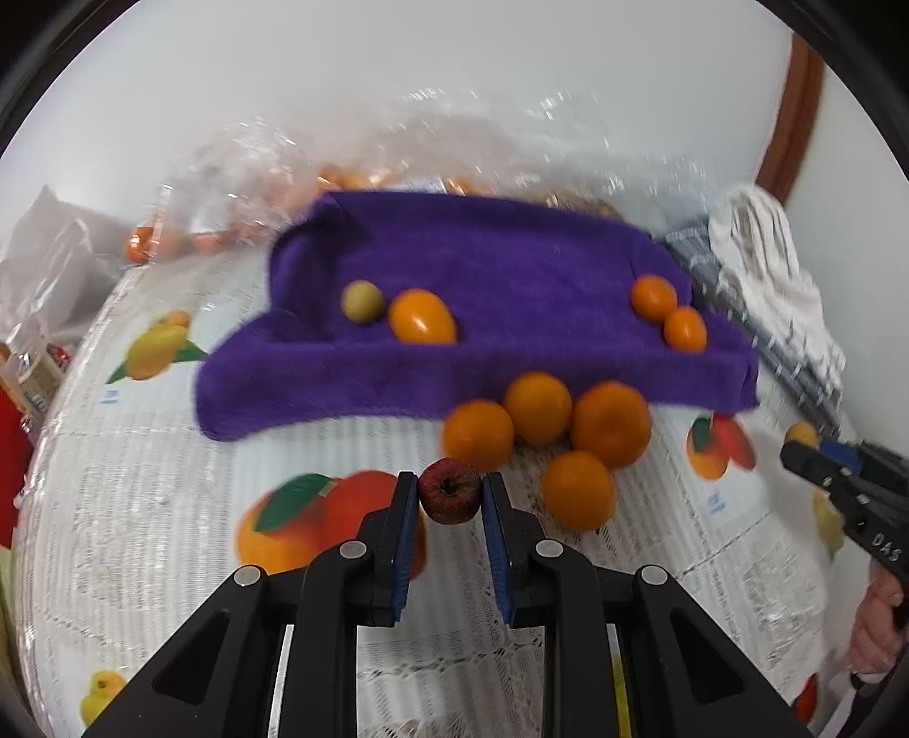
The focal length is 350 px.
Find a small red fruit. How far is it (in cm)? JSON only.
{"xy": [449, 485], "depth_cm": 11.1}
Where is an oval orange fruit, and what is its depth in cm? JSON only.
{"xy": [579, 495], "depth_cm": 13.0}
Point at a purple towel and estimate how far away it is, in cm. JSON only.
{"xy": [534, 285], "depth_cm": 25.3}
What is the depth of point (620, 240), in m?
0.31
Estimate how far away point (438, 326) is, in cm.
17.5
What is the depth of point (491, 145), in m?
0.30
